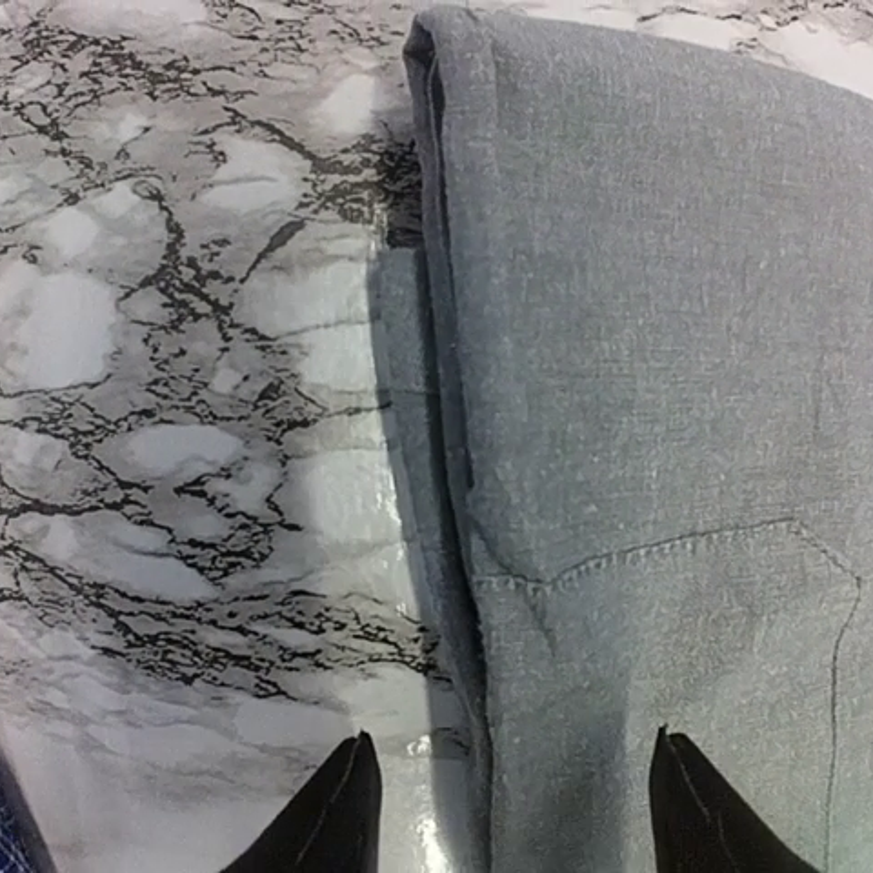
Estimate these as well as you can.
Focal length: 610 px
**Should the gripper move down or up in the image if it needs to back off from the pinched grey cloth seen at (750,346)?
A: down
B: up**
A: down

**Are the jaws located right of the pinched grey cloth seen at (750,346) in this frame?
A: No
B: Yes**
A: No

